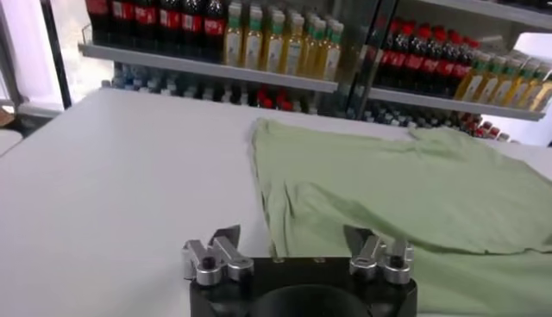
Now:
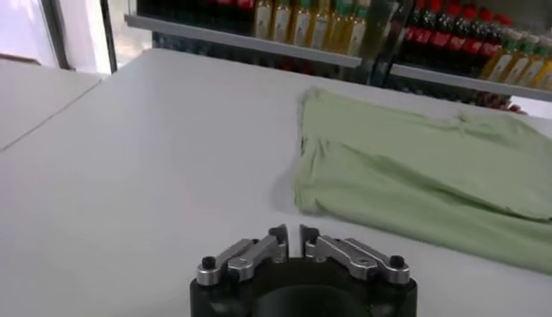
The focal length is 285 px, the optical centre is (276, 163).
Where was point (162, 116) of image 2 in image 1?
[104, 184]
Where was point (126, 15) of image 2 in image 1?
[80, 45]
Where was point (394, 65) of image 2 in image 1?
[371, 89]
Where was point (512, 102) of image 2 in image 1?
[484, 120]
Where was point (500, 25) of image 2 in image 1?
[469, 47]
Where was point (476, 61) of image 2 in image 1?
[450, 82]
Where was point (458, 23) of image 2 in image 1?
[430, 46]
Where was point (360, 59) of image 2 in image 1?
[336, 84]
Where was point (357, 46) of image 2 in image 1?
[333, 71]
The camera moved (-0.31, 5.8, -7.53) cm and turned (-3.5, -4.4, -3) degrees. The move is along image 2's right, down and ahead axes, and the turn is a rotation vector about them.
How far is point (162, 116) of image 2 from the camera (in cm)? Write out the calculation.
Same point in image 1: (104, 184)
Lens distortion: small
Corrected for the turn = (104, 184) rotated by (3.5, 4.4, 3) degrees = (132, 158)
Parallax in y = 158 - 116 = 42 px
Pixels from centre = 158 - 163 = -5 px
Depth = (focal length * move down - pixels from centre * move ahead) / parallax = (285 * 5.8 - (-5) * (-7.53)) / 42 = (1653 - 37.65) / 42 = 1615.35 / 42 = 38.5 cm
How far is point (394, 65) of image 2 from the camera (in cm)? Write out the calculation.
Same point in image 1: (371, 89)
Lens distortion: small
Corrected for the turn = (371, 89) rotated by (3.5, 4.4, 3) degrees = (402, 73)
Parallax in x = 402 - 394 = 8 px, too small to triangulate
Depth by eye: about 111.4 cm
